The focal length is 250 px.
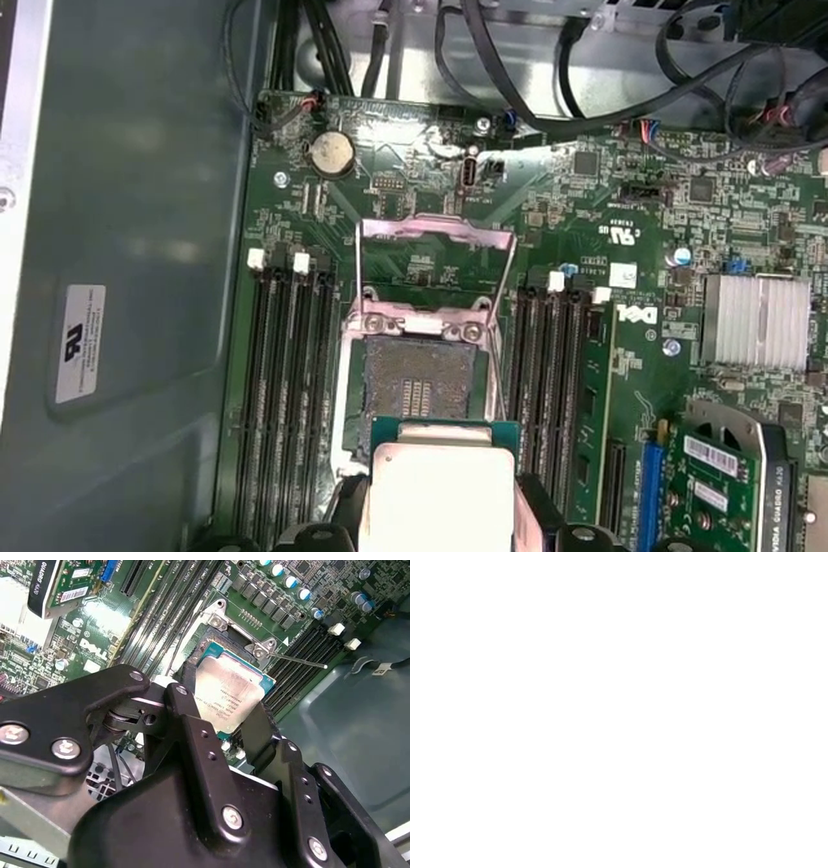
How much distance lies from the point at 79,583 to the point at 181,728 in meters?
0.135

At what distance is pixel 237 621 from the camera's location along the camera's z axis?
216 millimetres

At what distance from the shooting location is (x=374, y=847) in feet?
0.276

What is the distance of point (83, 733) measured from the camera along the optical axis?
0.229 ft

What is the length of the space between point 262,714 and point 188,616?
11.5cm

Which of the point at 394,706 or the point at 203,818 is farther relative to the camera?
the point at 394,706

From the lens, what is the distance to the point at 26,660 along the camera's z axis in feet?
0.785

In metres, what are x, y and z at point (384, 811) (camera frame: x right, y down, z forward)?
(0.095, 0.053, 0.132)

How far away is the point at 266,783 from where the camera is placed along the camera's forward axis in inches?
3.80

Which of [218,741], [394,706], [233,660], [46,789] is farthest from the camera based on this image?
[394,706]

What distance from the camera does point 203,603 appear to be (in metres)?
0.208

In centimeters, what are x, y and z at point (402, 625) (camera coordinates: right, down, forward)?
(15.2, -6.6, 19.2)

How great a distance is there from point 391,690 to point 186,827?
0.594 feet

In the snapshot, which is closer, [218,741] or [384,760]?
[218,741]

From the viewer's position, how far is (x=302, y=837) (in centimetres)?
6.9

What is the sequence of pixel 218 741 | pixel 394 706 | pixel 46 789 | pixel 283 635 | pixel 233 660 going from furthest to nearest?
1. pixel 283 635
2. pixel 394 706
3. pixel 233 660
4. pixel 218 741
5. pixel 46 789

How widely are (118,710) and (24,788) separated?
0.048 metres

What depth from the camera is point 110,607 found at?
8.38 inches

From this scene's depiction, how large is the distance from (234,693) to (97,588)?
0.461 feet

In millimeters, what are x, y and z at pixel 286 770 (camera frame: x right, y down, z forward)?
(33, 23, 101)

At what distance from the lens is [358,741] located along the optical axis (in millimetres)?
177

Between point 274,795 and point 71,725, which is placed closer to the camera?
point 71,725

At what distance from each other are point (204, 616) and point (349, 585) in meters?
0.117
